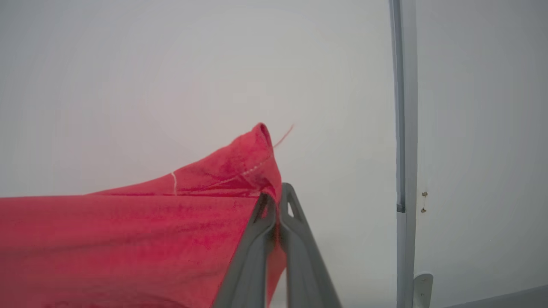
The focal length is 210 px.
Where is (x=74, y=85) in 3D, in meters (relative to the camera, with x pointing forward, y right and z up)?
(0.318, -0.310, 0.106)

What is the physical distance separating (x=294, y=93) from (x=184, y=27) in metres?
0.195

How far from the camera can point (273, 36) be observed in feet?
1.073

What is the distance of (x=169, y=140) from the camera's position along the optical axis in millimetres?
340

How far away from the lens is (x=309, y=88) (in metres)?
0.353

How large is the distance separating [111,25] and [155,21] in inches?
2.54

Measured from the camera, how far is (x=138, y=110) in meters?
0.331

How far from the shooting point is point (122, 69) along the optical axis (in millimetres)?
314

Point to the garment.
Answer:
(129, 239)

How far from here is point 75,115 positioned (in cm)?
32.6

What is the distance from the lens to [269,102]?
348 millimetres

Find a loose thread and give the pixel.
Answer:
[284,136]

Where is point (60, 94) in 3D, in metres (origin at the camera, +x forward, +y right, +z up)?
(0.319, -0.335, 0.093)

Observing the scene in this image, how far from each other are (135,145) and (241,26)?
9.95 inches

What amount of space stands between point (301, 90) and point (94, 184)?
36.5cm

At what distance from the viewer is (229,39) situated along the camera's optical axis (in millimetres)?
322
